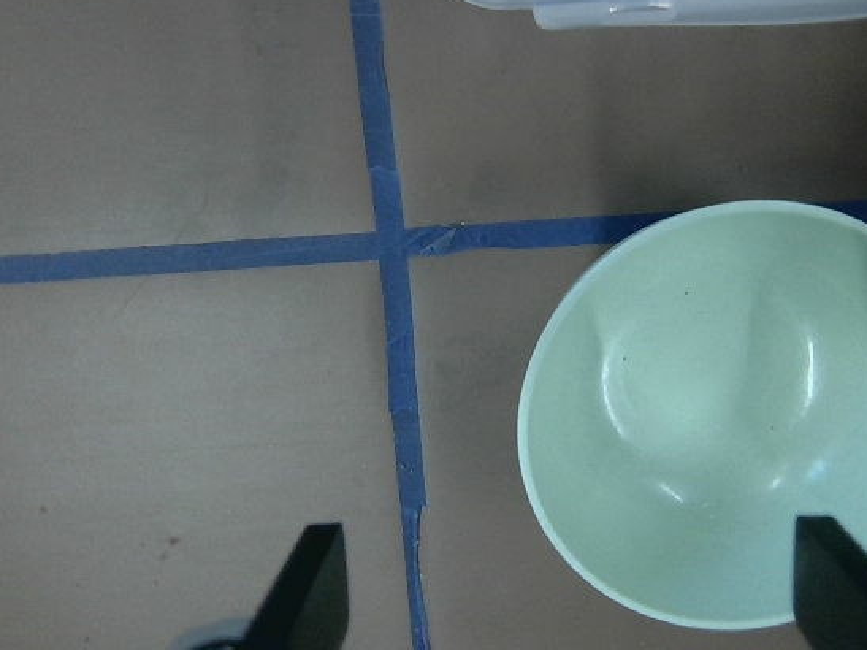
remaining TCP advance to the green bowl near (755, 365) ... 0.105 m
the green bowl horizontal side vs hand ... Right
